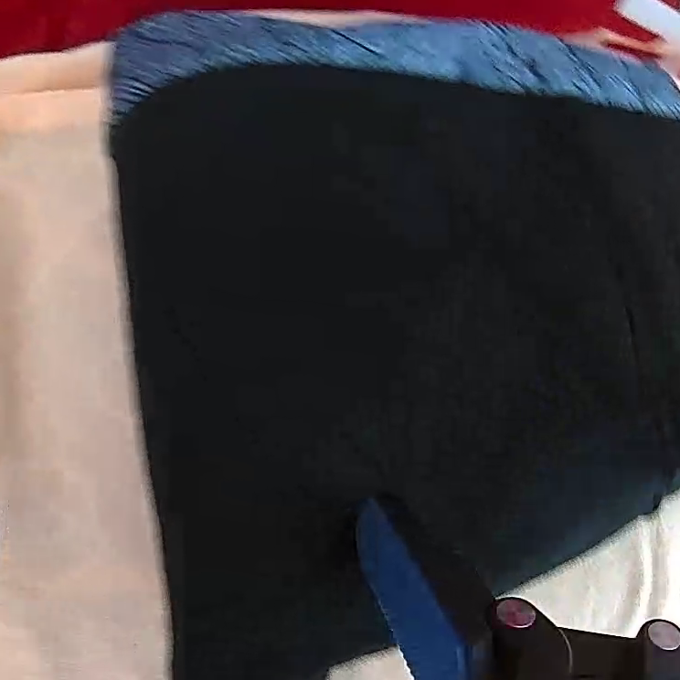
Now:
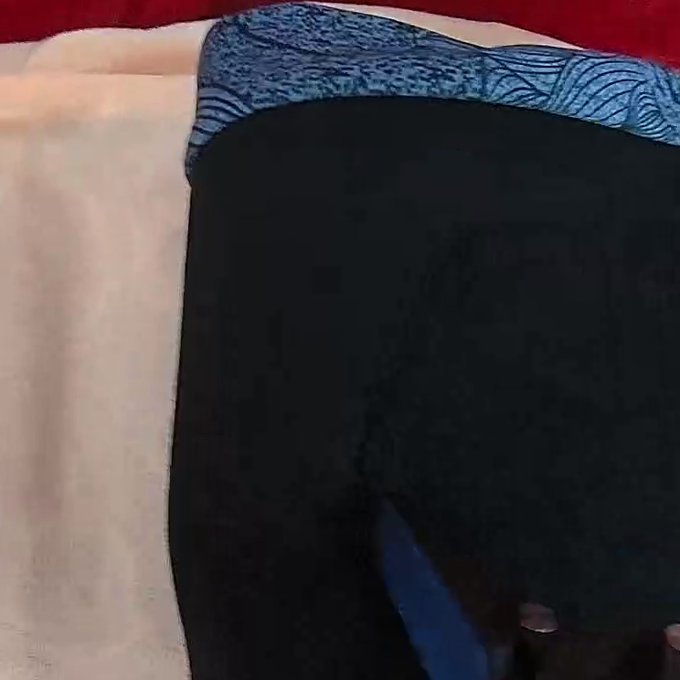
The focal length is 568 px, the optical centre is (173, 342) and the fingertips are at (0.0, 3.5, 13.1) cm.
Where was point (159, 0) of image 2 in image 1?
[75, 27]
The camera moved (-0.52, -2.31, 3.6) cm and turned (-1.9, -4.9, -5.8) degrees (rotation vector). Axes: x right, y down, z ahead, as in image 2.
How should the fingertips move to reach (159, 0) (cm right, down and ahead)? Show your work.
In image 1: (75, 27)
Lens distortion: too large to triangulate
Estimated depth ≈ 19.2 cm
Right of the camera ≈ -0.5 cm
Down from the camera ≈ -13.3 cm
Offset = (right, down, depth) − fingertips = (-0.5, -13.3, 19.2) − (0.0, 3.5, 13.1) = (-0.5, -16.8, 6.1) cm
Between the fingers? no
